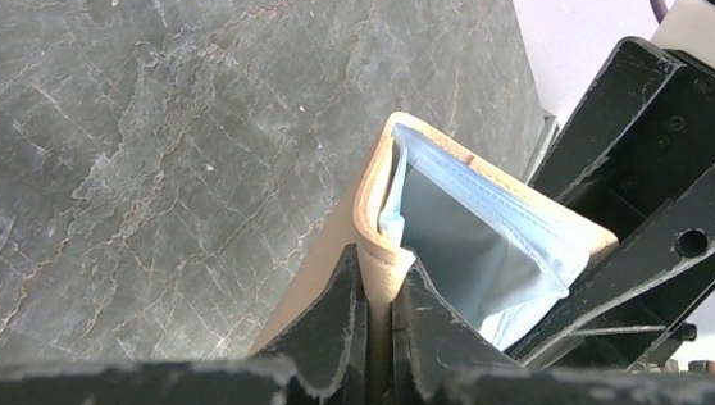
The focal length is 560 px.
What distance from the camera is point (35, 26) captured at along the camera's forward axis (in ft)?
0.630

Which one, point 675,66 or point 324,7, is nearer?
point 675,66

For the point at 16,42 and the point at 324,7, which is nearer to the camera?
the point at 16,42

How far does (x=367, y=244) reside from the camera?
0.116 metres

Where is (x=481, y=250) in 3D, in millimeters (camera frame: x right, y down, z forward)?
(33, 13, 144)

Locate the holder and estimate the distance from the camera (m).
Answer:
[465, 249], 0.144 m

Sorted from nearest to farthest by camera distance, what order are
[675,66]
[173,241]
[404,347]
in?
[404,347]
[675,66]
[173,241]

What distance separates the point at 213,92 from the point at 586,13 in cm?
49.9

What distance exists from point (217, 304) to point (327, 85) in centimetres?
14.0

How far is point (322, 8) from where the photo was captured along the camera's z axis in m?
0.321

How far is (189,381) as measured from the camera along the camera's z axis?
34mm

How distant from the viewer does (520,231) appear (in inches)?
5.61

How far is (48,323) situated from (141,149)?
0.071 metres

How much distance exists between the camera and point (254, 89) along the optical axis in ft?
0.895

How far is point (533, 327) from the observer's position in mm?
159

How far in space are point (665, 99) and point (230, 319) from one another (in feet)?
0.647

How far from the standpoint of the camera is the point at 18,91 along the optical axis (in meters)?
0.187

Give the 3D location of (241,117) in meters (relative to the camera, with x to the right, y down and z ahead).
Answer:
(-0.055, -0.041, 0.266)
